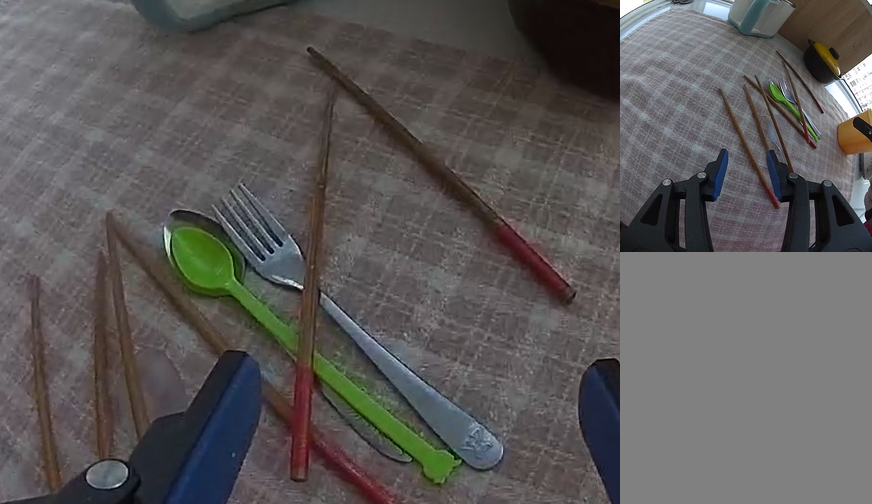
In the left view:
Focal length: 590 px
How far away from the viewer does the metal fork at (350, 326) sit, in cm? 26.0 centimeters.
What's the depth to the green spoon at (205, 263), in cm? 29.1 centimeters.
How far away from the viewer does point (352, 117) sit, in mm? 328 millimeters.
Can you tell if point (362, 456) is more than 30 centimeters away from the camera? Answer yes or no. No.
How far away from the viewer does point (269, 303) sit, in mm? 281 millimeters.
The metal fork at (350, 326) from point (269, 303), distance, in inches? 1.7 inches.
